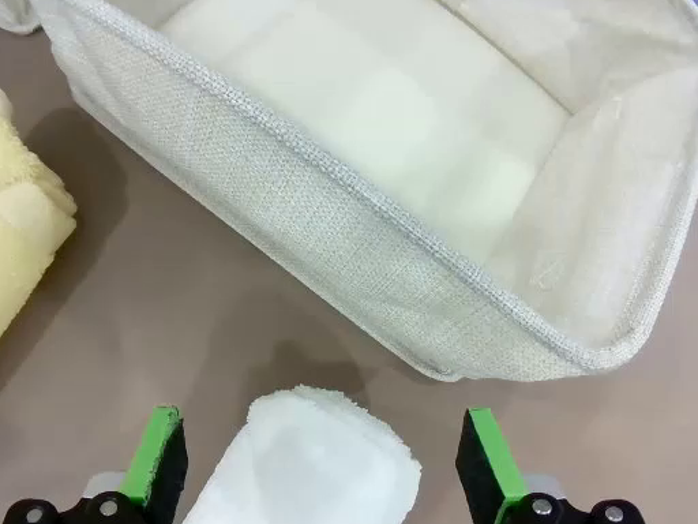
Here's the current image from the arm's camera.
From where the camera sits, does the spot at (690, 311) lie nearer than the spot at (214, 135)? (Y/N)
N
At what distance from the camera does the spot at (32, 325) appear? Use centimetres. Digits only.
21.3
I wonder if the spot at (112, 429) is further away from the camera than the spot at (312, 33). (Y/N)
N
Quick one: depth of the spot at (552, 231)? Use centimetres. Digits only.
22.4
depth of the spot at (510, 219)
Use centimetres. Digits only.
27.7
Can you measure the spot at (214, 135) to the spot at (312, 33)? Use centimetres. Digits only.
15.0
